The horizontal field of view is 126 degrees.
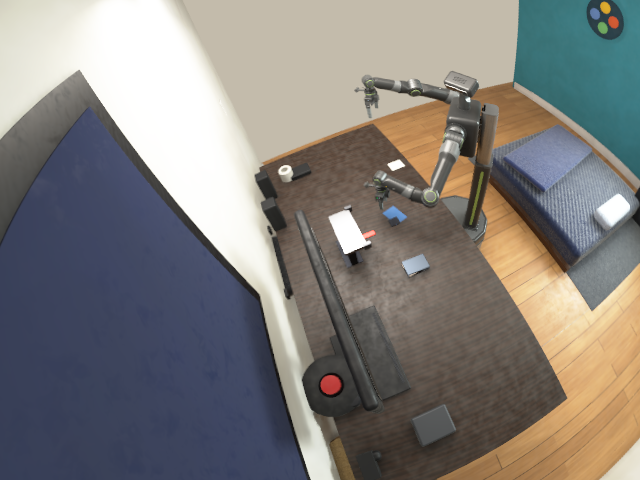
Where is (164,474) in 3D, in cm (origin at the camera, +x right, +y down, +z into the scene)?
(-21.1, 31.9, 26.5)

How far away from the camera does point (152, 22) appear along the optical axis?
0.932 metres

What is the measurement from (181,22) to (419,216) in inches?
85.32

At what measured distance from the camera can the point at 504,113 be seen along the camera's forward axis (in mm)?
3212

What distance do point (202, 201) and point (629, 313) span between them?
324.3cm

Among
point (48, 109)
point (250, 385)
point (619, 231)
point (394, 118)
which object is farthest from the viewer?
point (394, 118)

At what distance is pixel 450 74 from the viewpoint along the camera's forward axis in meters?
1.290

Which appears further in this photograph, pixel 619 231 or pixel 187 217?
pixel 619 231

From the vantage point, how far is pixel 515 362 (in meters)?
1.070

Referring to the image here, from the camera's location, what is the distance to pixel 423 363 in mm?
1208

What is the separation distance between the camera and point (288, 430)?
0.762 metres

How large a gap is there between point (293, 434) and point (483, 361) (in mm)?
905

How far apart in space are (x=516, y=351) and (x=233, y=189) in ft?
5.491

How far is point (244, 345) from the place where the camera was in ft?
2.538

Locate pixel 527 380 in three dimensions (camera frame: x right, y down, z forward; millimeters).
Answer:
(961, 651, 1002)

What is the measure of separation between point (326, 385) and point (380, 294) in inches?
21.23

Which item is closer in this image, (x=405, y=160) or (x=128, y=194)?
(x=128, y=194)

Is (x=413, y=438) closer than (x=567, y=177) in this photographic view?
Yes

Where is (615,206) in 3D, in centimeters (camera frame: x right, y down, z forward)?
(269.4, -30.5, 166.9)

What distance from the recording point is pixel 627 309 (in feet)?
4.823

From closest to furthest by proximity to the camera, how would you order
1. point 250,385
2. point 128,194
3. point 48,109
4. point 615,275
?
point 48,109 < point 128,194 < point 250,385 < point 615,275

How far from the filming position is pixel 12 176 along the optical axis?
216 millimetres

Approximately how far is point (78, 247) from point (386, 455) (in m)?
1.314
